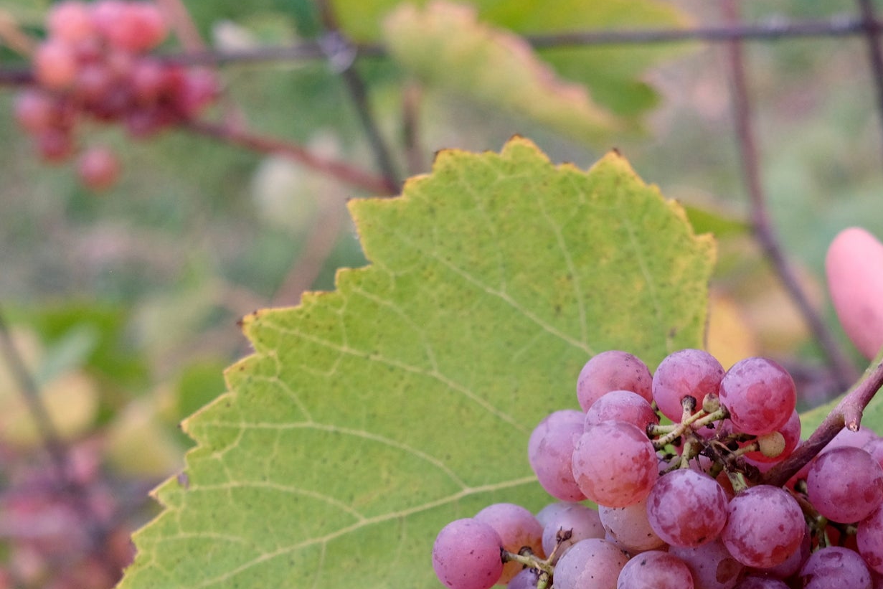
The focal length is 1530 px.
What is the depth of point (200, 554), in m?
0.280
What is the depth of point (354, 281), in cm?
28.5
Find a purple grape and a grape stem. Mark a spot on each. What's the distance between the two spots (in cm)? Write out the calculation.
Purple grape: pixel (556, 453), depth ≈ 26.8 cm
Grape stem: pixel (861, 389), depth ≈ 25.5 cm
Offset in the image plane ≈ 5.2 cm
Depth offset = 26.8 - 25.5 = 1.3 cm
Distance = √(offset in the image plane² + depth offset²) = √(5.2² + 1.3²) = 5.4 cm
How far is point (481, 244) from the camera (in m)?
0.289
